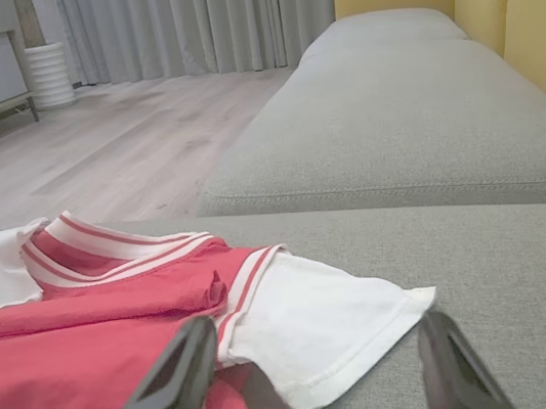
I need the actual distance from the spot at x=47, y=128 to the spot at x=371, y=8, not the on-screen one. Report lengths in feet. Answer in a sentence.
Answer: I get 6.0 ft.
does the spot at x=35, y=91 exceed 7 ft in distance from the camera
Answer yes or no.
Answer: yes
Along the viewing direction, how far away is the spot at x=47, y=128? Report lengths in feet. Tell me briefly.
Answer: Roughly 9.6 ft from the viewpoint.
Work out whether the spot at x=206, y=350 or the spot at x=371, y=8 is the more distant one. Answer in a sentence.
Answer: The spot at x=371, y=8 is farther.
